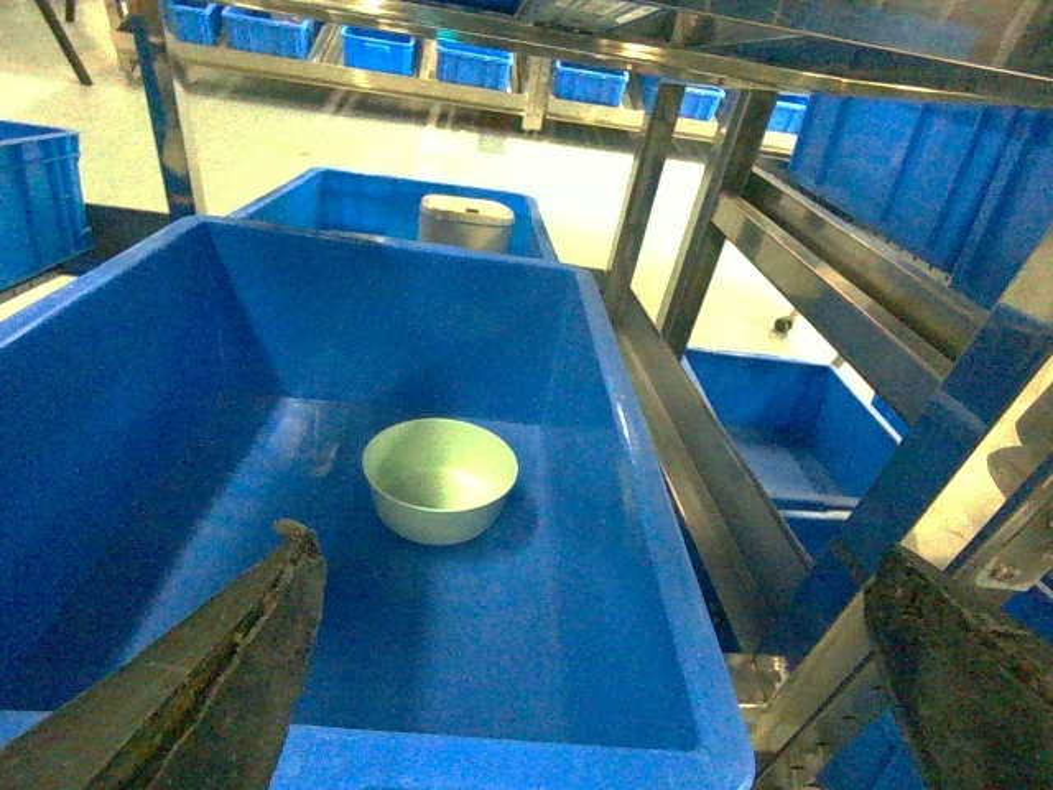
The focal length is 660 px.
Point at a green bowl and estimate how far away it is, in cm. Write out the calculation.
Pixel: (440, 478)
Edges: (367, 482), (515, 482)
Span in pixels = 515 - 367 = 148 px
Real span: about 11.5 cm
Depth = focal length * real span / span in pixels = 660 * 11.5 / 148 = 51.3 cm
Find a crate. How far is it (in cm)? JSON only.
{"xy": [658, 545], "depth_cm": 28.7}
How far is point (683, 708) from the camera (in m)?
0.22
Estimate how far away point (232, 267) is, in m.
0.59
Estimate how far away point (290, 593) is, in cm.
8.4
